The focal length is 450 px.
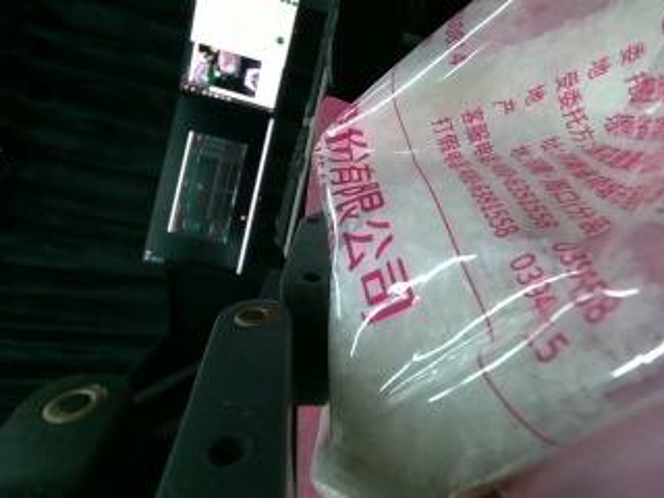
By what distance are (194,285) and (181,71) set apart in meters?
0.768

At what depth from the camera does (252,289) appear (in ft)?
5.618

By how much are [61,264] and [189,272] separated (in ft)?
1.759

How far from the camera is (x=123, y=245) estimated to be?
5.987 ft

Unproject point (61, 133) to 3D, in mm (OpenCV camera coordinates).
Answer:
(-1008, -431, 1766)

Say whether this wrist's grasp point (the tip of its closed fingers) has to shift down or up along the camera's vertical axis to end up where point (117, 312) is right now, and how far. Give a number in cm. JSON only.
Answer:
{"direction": "down", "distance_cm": 24.9}

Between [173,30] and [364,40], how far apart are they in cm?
99.5

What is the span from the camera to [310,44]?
1.602 metres

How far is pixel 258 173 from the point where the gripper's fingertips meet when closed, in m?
1.583

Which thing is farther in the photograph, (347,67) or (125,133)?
(125,133)

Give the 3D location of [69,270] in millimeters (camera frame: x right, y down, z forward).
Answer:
(-1010, 85, 1825)

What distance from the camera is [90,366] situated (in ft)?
6.179

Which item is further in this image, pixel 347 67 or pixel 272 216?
pixel 272 216

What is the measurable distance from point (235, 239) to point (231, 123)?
41.3 cm

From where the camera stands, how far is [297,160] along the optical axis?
1467 millimetres

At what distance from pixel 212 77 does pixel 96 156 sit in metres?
0.553

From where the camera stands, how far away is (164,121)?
5.818 feet

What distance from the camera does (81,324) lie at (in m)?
1.856

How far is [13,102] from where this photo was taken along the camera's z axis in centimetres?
174.6

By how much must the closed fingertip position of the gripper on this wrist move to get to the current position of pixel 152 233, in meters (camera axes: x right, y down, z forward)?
(-0.660, -0.058, 1.567)

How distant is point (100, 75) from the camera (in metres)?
1.735

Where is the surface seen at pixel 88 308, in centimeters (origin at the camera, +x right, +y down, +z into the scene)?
(-95.3, 23.3, 184.8)

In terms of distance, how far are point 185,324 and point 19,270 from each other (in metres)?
0.670
